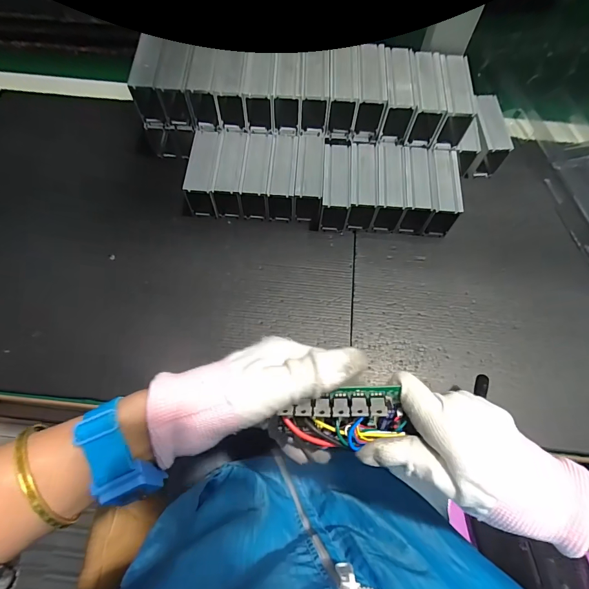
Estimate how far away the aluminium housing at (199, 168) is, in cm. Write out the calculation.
Endpoints: (204, 130), (198, 215)
Physical span ≈ 10.1 cm
Span in pixels = √((204 − 198)² + (215 − 130)²) = 85 px
Focal length ≈ 370 px
Distance from the camera = focal length × physical span / span in pixels = 370 × 10.1 / 85 = 44.0 cm
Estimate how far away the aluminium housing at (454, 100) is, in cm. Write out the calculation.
Endpoints: (459, 55), (453, 146)
Physical span ≈ 10.3 cm
Span in pixels = √((459 − 453)² + (146 − 55)²) = 91 px
Distance from the camera = focal length × physical span / span in pixels = 370 × 10.3 / 91 = 41.9 cm
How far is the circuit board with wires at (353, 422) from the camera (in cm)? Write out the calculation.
Endpoints: (276, 427), (400, 390)
Physical span ≈ 8.3 cm
Span in pixels = √((400 − 276)² + (427 − 390)²) = 129 px
Distance from the camera = focal length × physical span / span in pixels = 370 × 8.3 / 129 = 23.8 cm
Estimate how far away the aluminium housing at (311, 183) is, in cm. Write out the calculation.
Endpoints: (312, 134), (305, 221)
Physical span ≈ 10.3 cm
Span in pixels = √((312 − 305)² + (221 − 134)²) = 87 px
Distance from the camera = focal length × physical span / span in pixels = 370 × 10.3 / 87 = 43.8 cm
